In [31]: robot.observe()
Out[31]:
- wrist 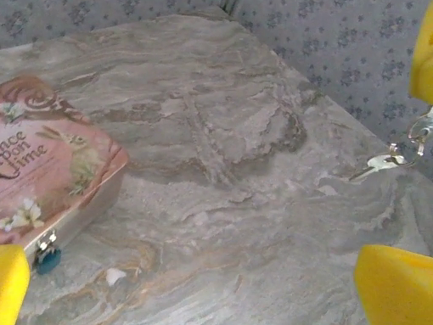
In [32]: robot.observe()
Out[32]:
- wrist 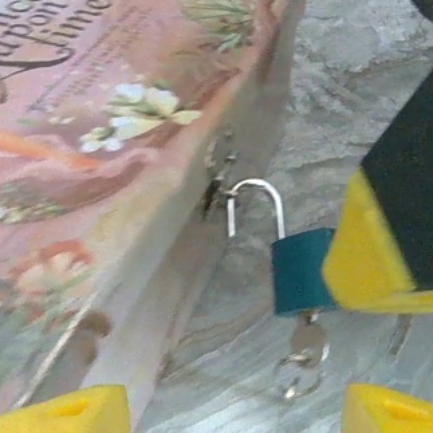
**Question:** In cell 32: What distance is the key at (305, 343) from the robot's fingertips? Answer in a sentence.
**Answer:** I estimate 7.9 centimeters.

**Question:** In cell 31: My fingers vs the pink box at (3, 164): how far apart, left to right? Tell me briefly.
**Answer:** 18.3 centimeters left.

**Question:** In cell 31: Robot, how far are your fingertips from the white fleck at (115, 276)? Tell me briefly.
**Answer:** 31.1 centimeters from the fingertips.

